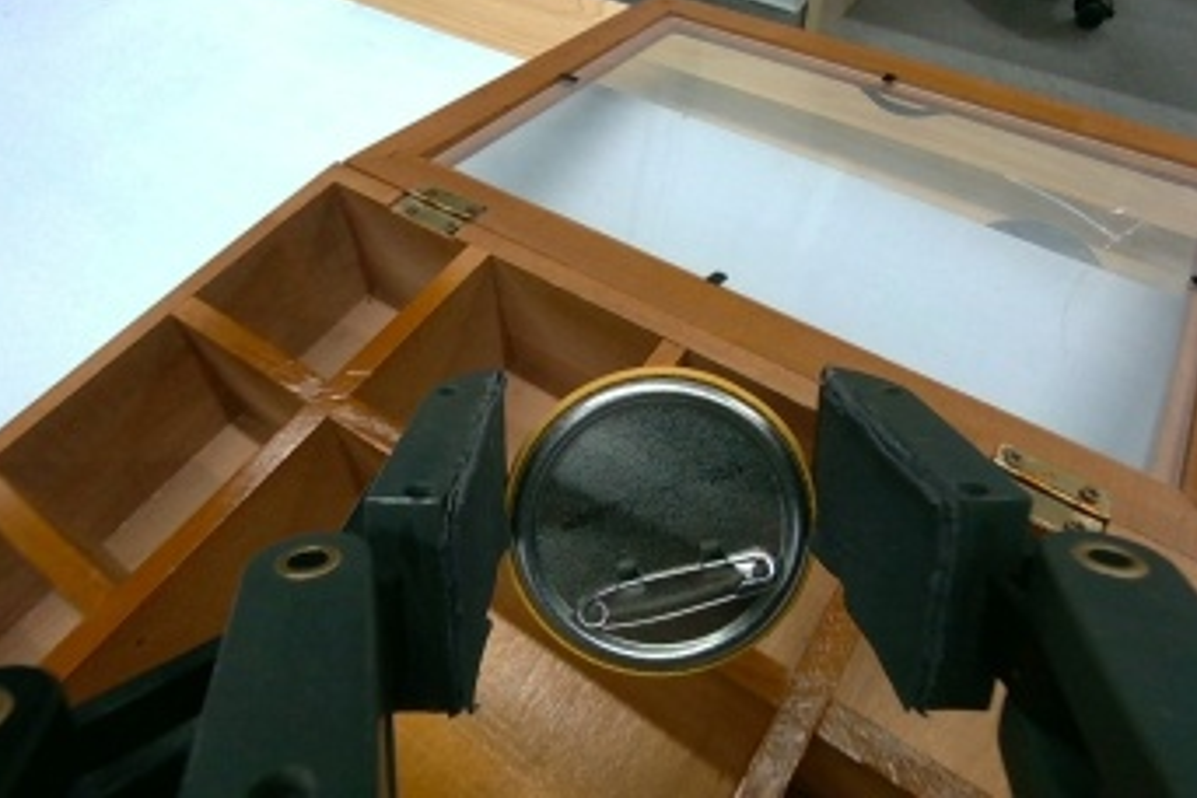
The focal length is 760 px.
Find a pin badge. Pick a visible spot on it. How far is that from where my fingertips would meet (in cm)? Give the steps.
Where the fingertips would meet: pixel (656, 436), depth: about 11.2 cm
Pin badge: pixel (656, 523), depth: about 9.3 cm
Forward = object depth - fingertip depth = 9.3 - 11.2 = -1.9 cm
Right of the fingertips: about -0.2 cm
Down from the fingertips: about 0.9 cm
Total distance = sqrt(forward^2 + right^2 + down^2) = sqrt((-1.9)^2 + (-0.2)^2 + 0.9^2) = 2.1 cm
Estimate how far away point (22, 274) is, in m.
0.294
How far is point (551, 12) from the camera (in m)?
0.419
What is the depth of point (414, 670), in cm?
7.2
